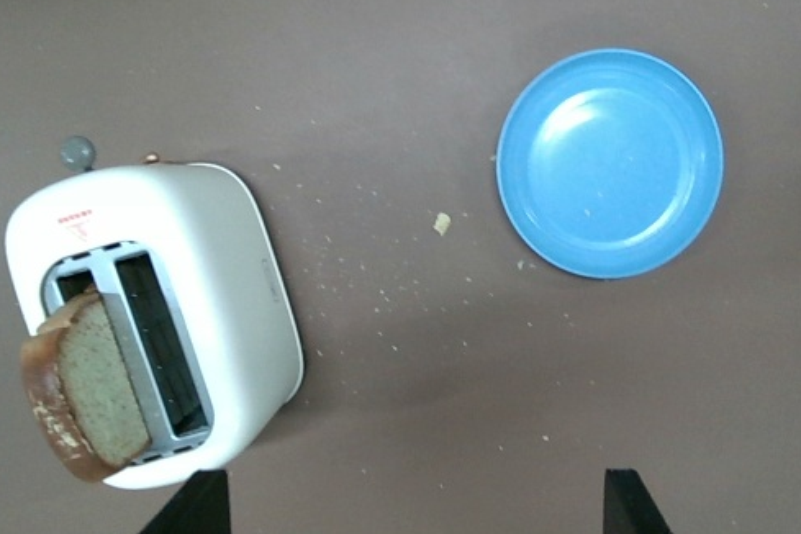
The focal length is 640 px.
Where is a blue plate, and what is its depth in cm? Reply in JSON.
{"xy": [611, 146], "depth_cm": 56.6}
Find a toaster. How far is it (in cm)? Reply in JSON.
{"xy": [167, 236], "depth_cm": 41.7}
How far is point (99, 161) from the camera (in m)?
0.572
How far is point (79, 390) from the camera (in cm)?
36.9
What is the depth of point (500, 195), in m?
0.578
